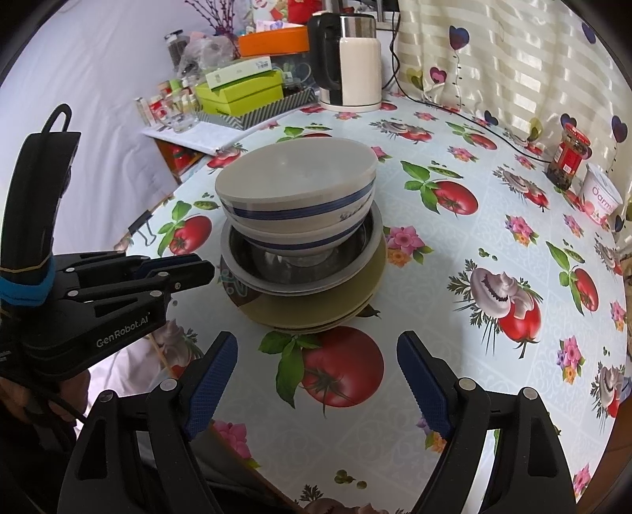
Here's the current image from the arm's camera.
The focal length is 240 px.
Range to the point at (x=355, y=391) in cm?
=> 16.9 cm
Depth check: which is nearer the camera, the point at (x=504, y=167) or the point at (x=295, y=363)?
=> the point at (x=295, y=363)
Let me know the depth of the point at (x=324, y=206). Measure in cm.
=> 12.2 cm
Estimate the real-world distance between the point at (x=504, y=167) and the point at (x=320, y=263). Measure in cm.
=> 39.8 cm
Is the point at (x=320, y=263) farther from the camera than the point at (x=209, y=90), or is it the other way around?
=> the point at (x=209, y=90)
Compute the depth of the point at (x=448, y=112) in camera coordinates. Measure in cm.
=> 44.9 cm
In the actual world, the point at (x=448, y=112) is how far from the point at (x=324, y=206) in cm?
=> 58.7 cm
how far is the point at (x=295, y=363) from the point at (x=355, y=391) in real life
Measure in cm.
=> 5.3 cm
